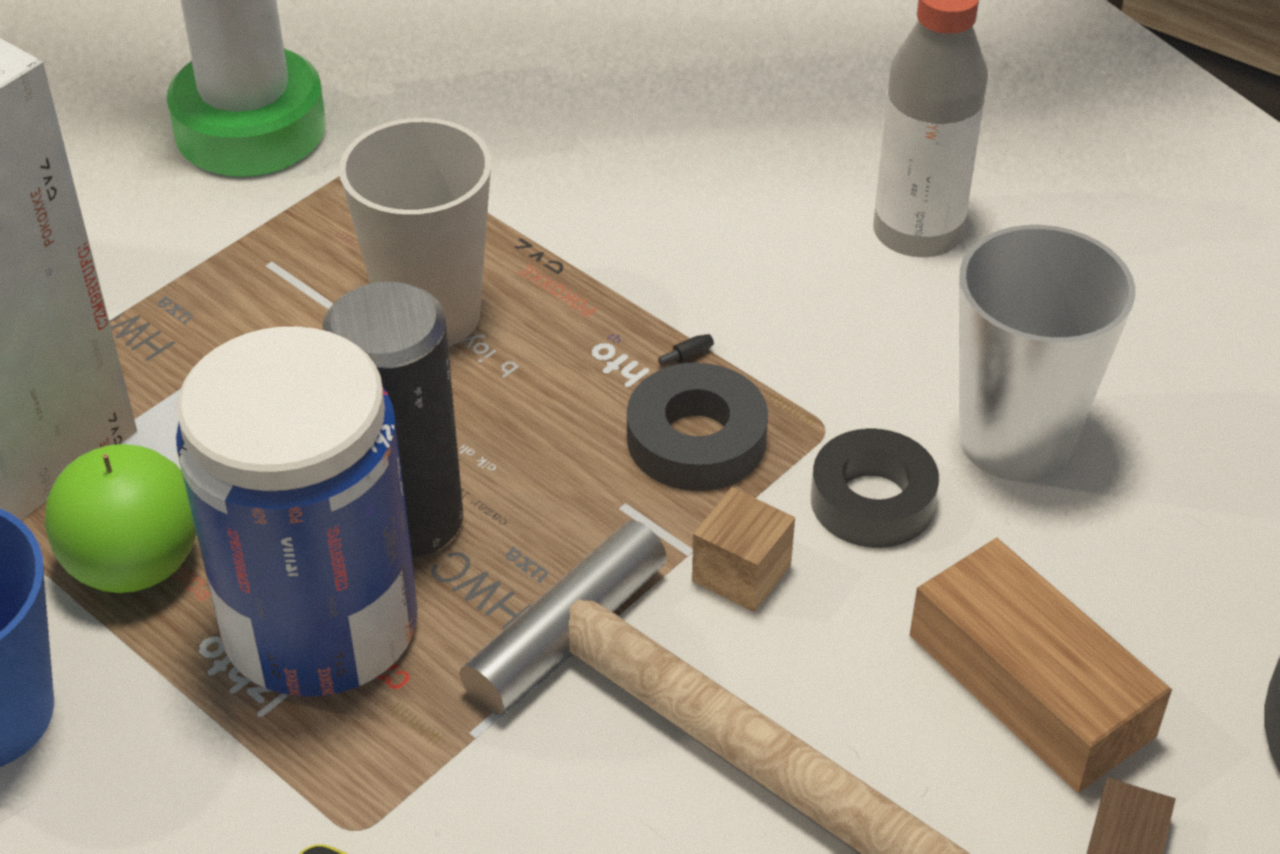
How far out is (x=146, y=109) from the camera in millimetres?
1187

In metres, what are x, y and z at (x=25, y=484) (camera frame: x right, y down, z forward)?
(-0.290, 0.027, 0.956)

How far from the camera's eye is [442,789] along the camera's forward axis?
2.831ft

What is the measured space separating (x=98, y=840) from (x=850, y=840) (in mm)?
312

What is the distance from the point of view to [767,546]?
0.912 meters

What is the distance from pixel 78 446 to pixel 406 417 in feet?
0.640

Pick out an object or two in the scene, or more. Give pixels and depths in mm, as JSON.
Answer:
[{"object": "cup", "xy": [422, 237], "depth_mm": 981}, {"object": "hammer", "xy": [682, 695], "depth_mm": 867}]

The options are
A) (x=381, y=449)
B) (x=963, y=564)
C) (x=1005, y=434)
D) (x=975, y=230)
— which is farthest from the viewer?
(x=975, y=230)

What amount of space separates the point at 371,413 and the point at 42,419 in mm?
220

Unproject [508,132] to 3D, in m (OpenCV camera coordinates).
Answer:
(-0.076, -0.170, 1.173)

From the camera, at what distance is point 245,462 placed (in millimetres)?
789

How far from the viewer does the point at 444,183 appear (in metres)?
1.038

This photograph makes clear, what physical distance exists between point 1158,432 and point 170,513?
480mm

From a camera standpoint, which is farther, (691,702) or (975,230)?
(975,230)

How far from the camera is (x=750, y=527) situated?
0.920 metres

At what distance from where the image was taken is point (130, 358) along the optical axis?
104.3cm

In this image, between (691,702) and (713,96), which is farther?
(713,96)

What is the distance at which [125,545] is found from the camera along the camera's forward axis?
0.895m
